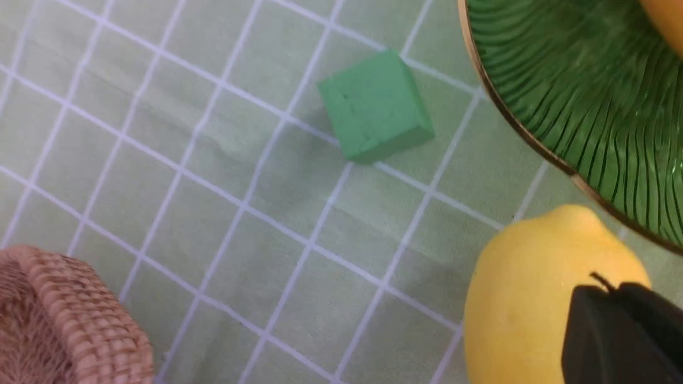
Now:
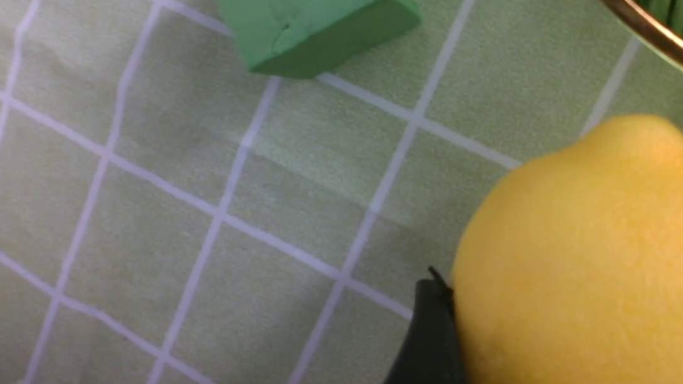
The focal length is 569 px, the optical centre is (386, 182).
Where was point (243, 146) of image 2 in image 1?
[329, 202]
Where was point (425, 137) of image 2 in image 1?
[435, 201]
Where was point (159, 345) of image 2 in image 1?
[263, 328]
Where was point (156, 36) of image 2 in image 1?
[281, 138]
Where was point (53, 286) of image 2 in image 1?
[197, 288]
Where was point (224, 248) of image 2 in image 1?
[311, 265]
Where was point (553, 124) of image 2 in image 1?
[507, 196]
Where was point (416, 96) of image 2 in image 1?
[431, 178]
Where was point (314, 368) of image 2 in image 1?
[362, 341]
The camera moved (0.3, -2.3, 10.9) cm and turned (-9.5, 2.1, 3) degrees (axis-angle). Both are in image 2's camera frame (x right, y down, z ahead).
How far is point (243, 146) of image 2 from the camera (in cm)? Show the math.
In image 1: (329, 202)
Lens distortion: small
Without the rotation = (329, 202) rotated by (9.5, -2.1, -3) degrees = (306, 111)
Disparity in x = 306 - 243 = 63 px
Pixels from centre = 306 - 386 = -80 px
Depth = (focal length * move right - pixels from centre * move ahead) / disparity = (569 * 0.3 - (-80) * 10.9) / 63 = (170.7 - (-872)) / 63 = 1042.7 / 63 = 16.6 cm
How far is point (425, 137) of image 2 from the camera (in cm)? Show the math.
In image 1: (435, 201)
Lens distortion: small
Without the rotation = (435, 201) rotated by (9.5, -2.1, -3) degrees = (413, 104)
Disparity in y = 104 - 137 = -33 px
Pixels from centre = 104 - 182 = -78 px
Depth = (focal length * move down - pixels from centre * move ahead) / disparity = (569 * (-2.3) - (-78) * 10.9) / (-33) = (-1308.7 - (-850.2)) / (-33) = -458.5 / (-33) = 13.9 cm
